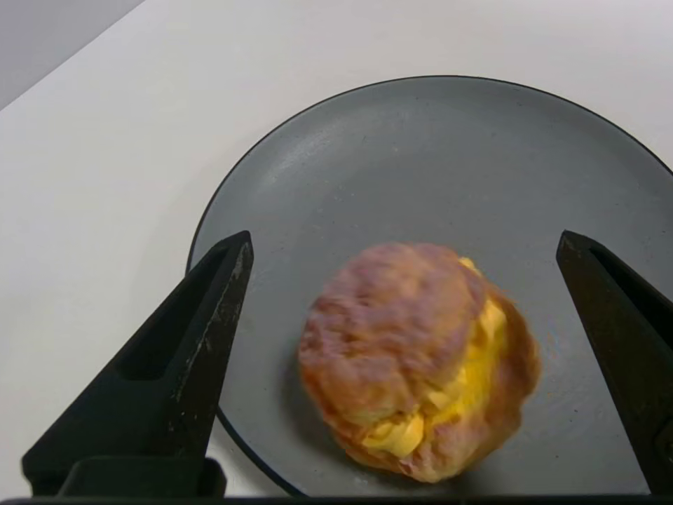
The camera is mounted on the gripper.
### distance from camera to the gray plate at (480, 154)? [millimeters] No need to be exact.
about 239 mm

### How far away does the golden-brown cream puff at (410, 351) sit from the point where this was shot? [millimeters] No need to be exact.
about 125 mm

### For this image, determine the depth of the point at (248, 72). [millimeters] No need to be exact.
about 314 mm

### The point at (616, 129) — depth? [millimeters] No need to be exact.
about 218 mm

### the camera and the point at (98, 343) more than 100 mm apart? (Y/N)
Y

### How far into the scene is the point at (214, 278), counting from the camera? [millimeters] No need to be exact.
about 101 mm

